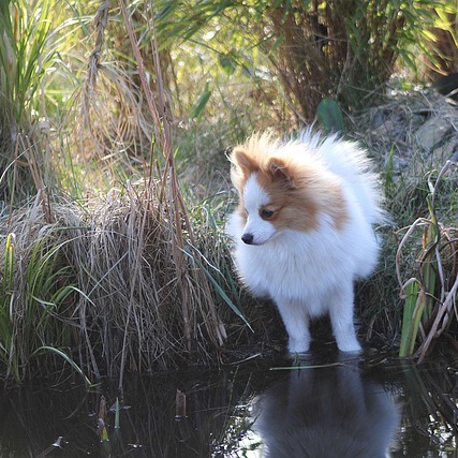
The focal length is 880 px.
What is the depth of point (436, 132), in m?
4.836
